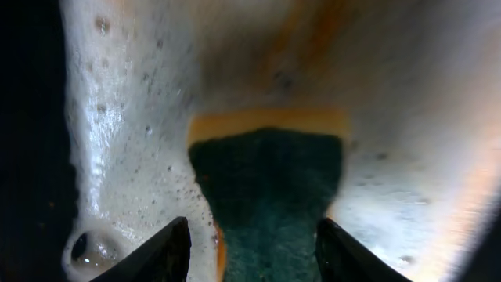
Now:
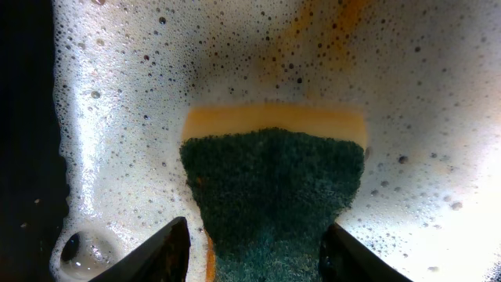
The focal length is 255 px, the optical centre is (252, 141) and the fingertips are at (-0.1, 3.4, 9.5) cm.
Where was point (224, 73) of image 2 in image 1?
[219, 85]
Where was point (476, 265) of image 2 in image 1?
[443, 254]
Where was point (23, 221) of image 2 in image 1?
[39, 221]
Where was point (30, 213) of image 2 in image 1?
[44, 214]
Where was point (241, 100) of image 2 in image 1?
[235, 108]
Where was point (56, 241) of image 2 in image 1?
[67, 240]
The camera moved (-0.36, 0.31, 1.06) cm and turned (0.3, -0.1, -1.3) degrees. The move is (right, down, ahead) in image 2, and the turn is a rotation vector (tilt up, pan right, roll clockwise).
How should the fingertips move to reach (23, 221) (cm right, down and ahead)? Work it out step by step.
Same point in image 1: (39, 221)
Lens distortion: small
Corrected for the turn = (39, 221) rotated by (-0.3, 0.1, 1.3) degrees = (38, 217)
Disparity in x = 38 - 23 = 15 px
Pixels from centre = 38 - 252 = -214 px
Depth = (focal length × move right - pixels from centre × move ahead) / disparity = (255 × (-0.36) - (-214) × 1.06) / 15 = (-91.8 - (-226.84)) / 15 = 135.04 / 15 = 9.0 cm
Right of the camera = (x - centre x) × depth / focal length = (23 - 252) × 9.0 / 255 = -8.1 cm
Down from the camera = (y - centre y) × depth / focal length = (221 - 141) × 9.0 / 255 = 2.8 cm
From the fingertips = (right, down, depth) - fingertips = (-8.1, 2.8, 9.0) - (-0.1, 3.4, 9.5) = (-8.0, -0.6, -0.5) cm
Between the fingers? no
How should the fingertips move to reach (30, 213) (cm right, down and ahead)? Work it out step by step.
Same point in image 1: (44, 214)
Lens distortion: small
Corrected for the turn = (44, 214) rotated by (-0.3, 0.1, 1.3) degrees = (43, 211)
Disparity in x = 43 - 30 = 13 px
Pixels from centre = 43 - 252 = -209 px
Depth = (focal length × move right - pixels from centre × move ahead) / disparity = (255 × (-0.36) - (-209) × 1.06) / 13 = (-91.8 - (-221.54)) / 13 = 129.74 / 13 = 10.0 cm
Right of the camera = (x - centre x) × depth / focal length = (30 - 252) × 10.0 / 255 = -8.7 cm
Down from the camera = (y - centre y) × depth / focal length = (213 - 141) × 10.0 / 255 = 2.8 cm
From the fingertips = (right, down, depth) - fingertips = (-8.7, 2.8, 10.0) - (-0.1, 3.4, 9.5) = (-8.6, -0.6, 0.5) cm
Between the fingers? no
